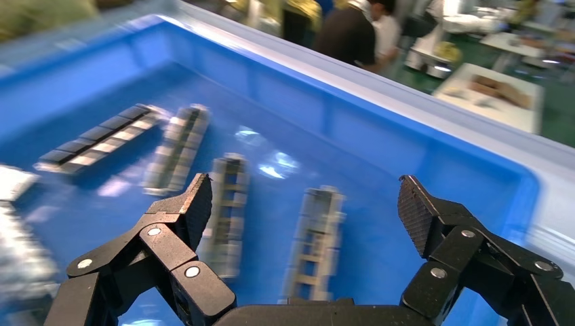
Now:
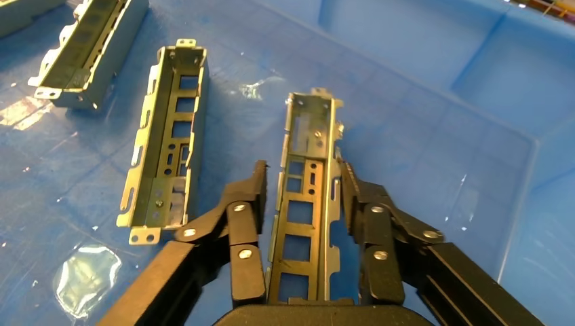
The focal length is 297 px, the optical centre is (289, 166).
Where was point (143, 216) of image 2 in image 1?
hidden
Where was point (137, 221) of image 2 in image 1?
hidden
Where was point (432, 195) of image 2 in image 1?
[401, 261]
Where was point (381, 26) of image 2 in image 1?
[365, 139]
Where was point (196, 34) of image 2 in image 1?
[239, 141]
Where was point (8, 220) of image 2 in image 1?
hidden
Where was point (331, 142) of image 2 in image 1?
[329, 221]
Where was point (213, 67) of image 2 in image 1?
[250, 166]
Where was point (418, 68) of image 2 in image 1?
[394, 166]
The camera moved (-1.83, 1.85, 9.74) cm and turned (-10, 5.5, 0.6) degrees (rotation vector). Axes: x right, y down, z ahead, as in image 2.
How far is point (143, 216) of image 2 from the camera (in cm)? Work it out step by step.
Same point in image 1: hidden, so can't triangulate
Estimated depth ≈ 15.2 cm
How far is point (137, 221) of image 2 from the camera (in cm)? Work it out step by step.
Same point in image 1: hidden, so can't triangulate
Estimated depth ≈ 14.7 cm
